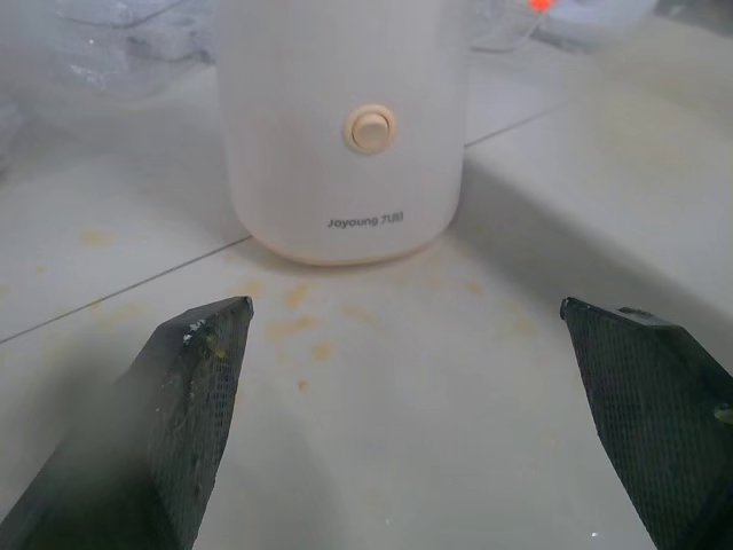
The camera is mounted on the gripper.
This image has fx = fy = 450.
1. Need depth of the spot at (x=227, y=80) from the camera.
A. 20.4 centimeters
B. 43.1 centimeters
A
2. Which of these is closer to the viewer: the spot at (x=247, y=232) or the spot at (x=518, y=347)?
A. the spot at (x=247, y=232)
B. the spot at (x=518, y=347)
B
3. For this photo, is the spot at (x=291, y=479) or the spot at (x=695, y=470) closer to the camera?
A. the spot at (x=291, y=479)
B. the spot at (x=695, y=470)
B
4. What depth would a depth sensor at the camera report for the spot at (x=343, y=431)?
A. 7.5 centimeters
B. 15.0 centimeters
B
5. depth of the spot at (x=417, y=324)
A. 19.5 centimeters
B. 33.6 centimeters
A
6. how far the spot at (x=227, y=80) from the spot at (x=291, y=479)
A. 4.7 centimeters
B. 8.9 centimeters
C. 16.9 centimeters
C
